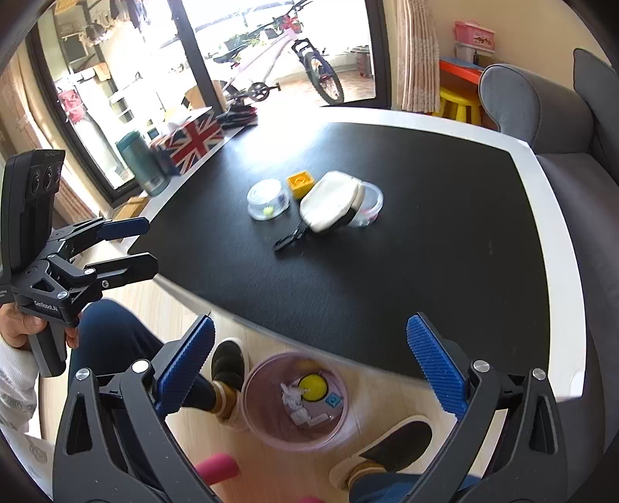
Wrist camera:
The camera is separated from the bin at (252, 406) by 405 millimetres.
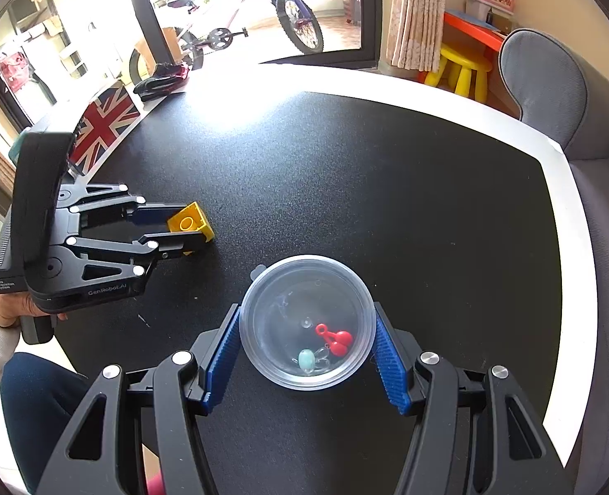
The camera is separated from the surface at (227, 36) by 1007 millimetres.
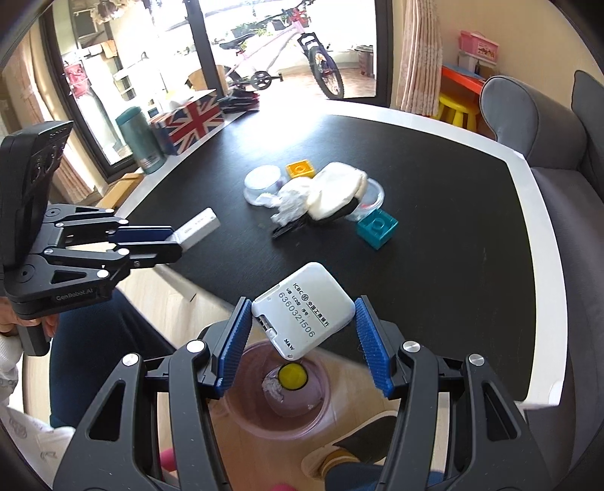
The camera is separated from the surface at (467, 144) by 355 millimetres.
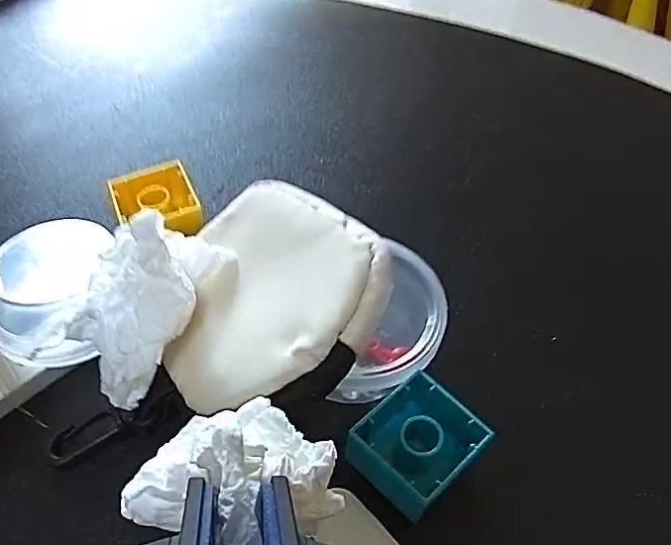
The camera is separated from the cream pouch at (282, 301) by 175 millimetres.
